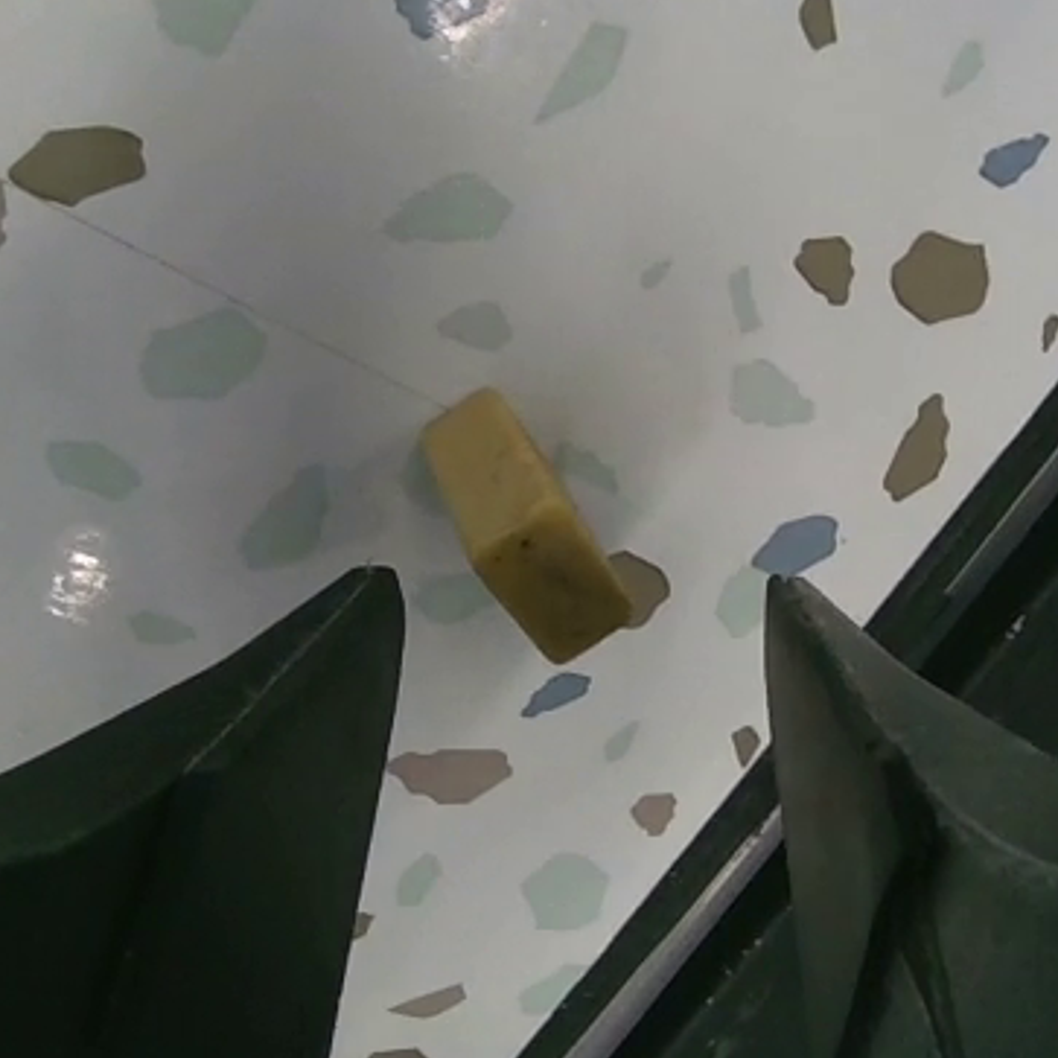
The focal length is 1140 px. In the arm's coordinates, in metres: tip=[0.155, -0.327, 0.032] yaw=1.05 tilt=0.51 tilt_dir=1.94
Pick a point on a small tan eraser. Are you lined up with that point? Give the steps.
Small tan eraser: pixel (537, 555)
Where the gripper would land: (579, 590)
Gap right in the image ~ -0.008 m
Gap up in the image ~ 0.014 m
Image right, in the arm's axes = (cos(yaw), sin(yaw)) = (cos(1.05), sin(1.05)) = (0.498, 0.867)
Image up, in the arm's axes = (-sin(yaw), cos(yaw)) = (-0.867, 0.498)
Move = gap right * image right + gap up * image up = -0.008 * (0.498, 0.867) + 0.014 * (-0.867, 0.498) = (-0.016, 0.000) m
Target = tip + move = (0.155, -0.327) + (-0.016, 0.000) = (0.139, -0.327) m
Length of the move = sqrt((-0.016)**2 + 0.000**2) = 0.016 m
Lined up (within 0.02 m)? 0.016 < 0.02, so yes
